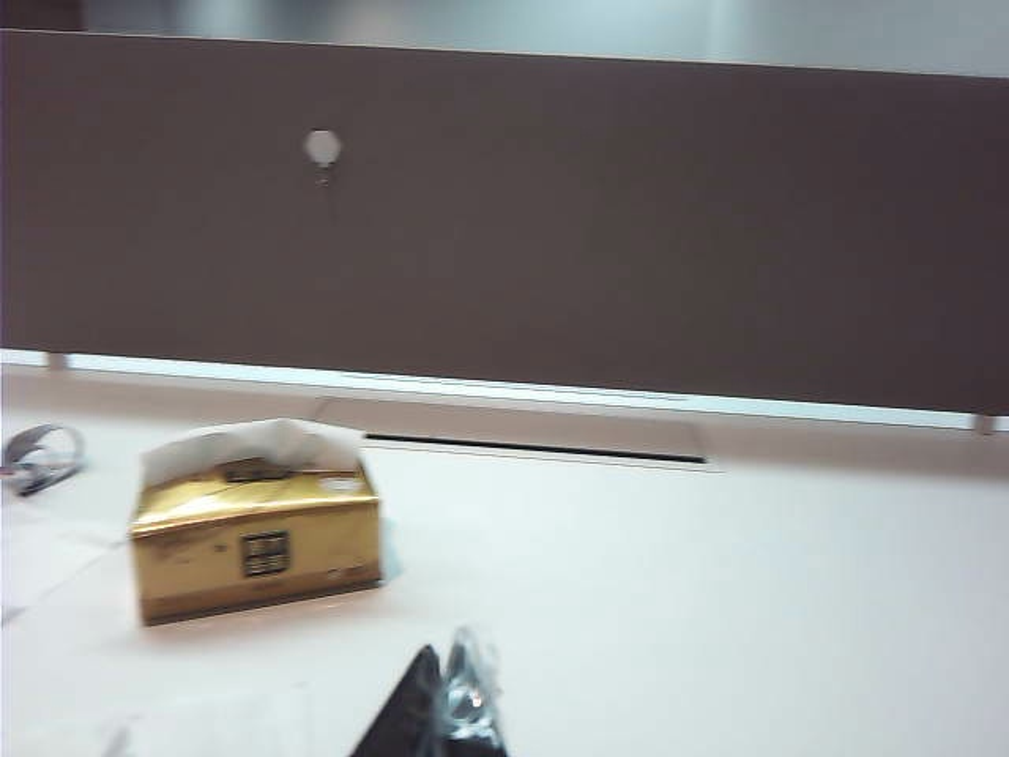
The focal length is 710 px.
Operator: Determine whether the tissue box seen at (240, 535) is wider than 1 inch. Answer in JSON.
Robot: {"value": true}
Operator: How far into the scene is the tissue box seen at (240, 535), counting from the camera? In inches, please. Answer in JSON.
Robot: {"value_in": 16}
